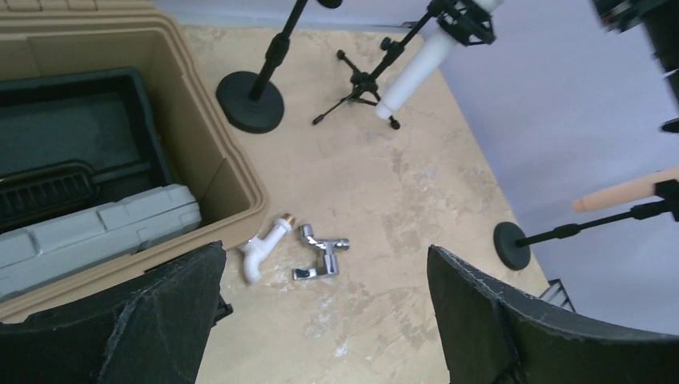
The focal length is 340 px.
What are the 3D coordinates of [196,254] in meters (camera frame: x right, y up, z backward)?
(-0.052, -0.021, -0.121)

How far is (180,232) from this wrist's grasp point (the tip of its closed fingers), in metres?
0.216

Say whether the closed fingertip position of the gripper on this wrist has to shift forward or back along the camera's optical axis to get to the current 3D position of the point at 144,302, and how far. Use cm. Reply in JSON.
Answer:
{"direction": "back", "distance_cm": 6.4}

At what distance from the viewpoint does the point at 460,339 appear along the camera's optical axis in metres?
0.106

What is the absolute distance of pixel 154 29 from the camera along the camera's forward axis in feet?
1.097

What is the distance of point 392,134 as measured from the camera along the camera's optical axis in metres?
0.707

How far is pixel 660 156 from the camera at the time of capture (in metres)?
0.617

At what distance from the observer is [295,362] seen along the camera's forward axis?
454 mm

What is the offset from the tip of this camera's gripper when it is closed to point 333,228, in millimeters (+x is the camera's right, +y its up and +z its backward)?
(-10, -29, -407)

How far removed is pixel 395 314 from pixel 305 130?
343 mm

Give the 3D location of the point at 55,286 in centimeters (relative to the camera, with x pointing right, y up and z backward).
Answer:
(-19.2, -6.0, -22.6)

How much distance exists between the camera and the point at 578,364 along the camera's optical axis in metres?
0.055

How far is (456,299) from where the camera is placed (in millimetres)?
110

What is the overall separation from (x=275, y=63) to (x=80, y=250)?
1.053 ft

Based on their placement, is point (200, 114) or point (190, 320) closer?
point (190, 320)

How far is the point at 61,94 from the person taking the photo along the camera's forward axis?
13.12 inches

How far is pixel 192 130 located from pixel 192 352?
297mm

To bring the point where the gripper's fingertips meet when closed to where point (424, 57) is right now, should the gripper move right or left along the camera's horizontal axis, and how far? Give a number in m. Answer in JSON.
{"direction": "right", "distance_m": 0.110}

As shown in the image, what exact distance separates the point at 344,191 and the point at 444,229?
0.232m

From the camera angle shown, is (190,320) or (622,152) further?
(622,152)

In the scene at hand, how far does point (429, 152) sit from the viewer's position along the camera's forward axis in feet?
2.450

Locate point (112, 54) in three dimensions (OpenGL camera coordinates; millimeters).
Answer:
(-228, 139, -334)

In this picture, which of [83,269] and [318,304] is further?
[318,304]

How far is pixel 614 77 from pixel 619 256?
359 millimetres

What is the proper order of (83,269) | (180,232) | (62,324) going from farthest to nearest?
1. (180,232)
2. (83,269)
3. (62,324)

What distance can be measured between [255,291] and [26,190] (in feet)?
0.865

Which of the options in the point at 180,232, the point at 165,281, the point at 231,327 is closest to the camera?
the point at 165,281
